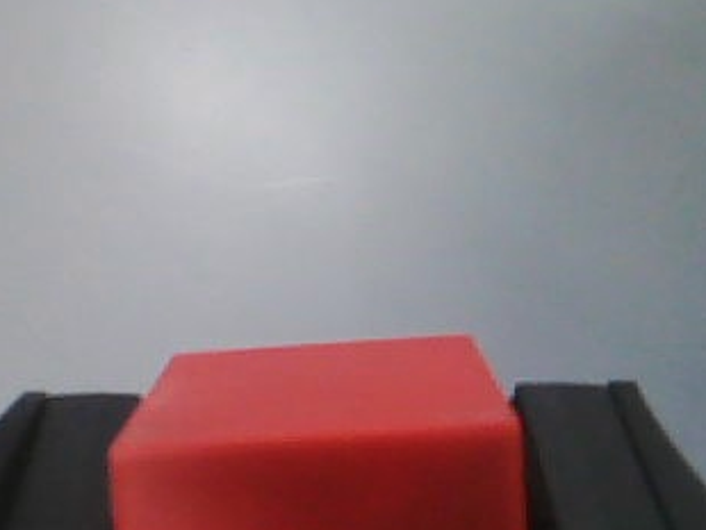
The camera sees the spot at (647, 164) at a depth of 138 centimetres.
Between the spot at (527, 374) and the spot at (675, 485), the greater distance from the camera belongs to the spot at (527, 374).
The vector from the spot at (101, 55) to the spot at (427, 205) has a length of 47 centimetres.
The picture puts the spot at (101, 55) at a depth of 143 centimetres.
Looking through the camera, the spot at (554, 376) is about 123 centimetres away.
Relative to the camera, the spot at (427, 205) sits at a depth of 133 centimetres.
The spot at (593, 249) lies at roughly 131 centimetres from the camera.
